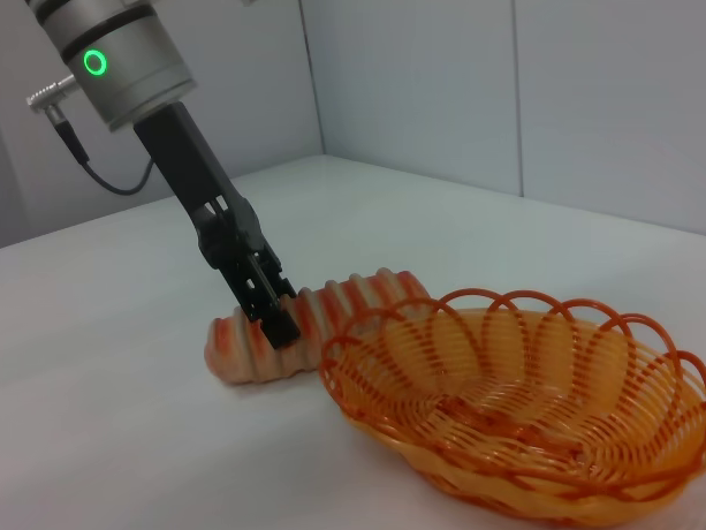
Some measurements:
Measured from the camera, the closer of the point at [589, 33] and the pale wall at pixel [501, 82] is the point at [589, 33].
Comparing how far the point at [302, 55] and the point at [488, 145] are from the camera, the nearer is the point at [488, 145].
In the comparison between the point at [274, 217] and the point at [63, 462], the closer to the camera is the point at [63, 462].
